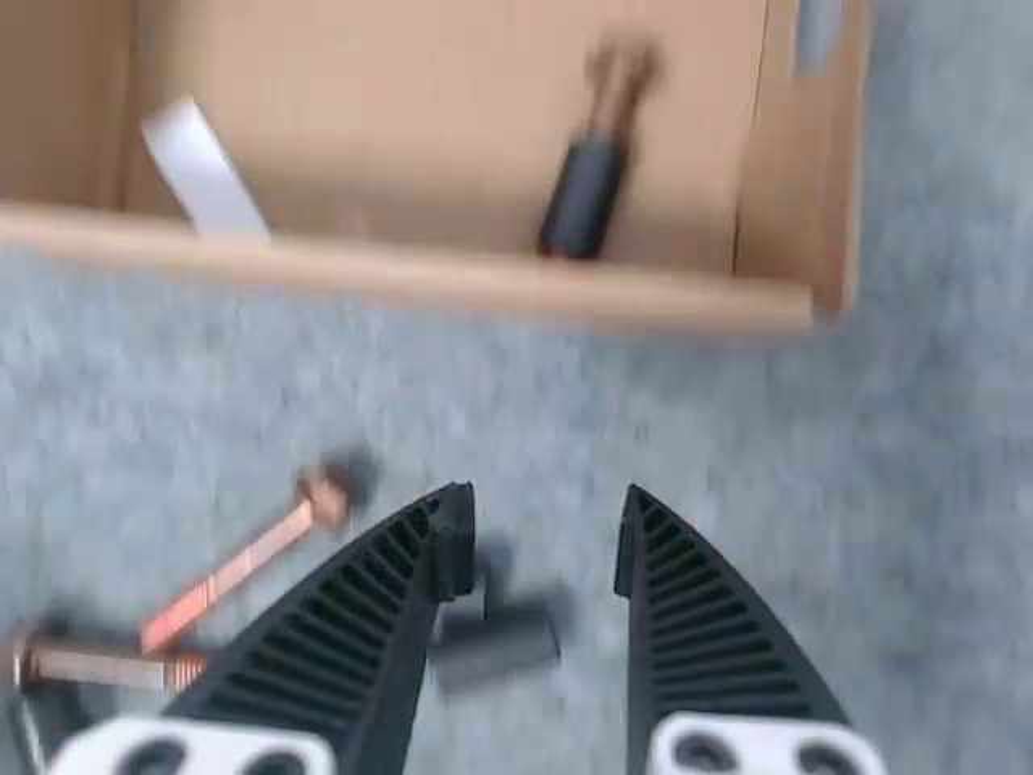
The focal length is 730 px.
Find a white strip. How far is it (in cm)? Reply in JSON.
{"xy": [200, 160], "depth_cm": 21.5}
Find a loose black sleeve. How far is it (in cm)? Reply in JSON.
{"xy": [491, 645], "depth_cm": 19.6}
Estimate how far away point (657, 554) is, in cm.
10.7
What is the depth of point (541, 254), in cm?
20.8
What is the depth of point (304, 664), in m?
0.09
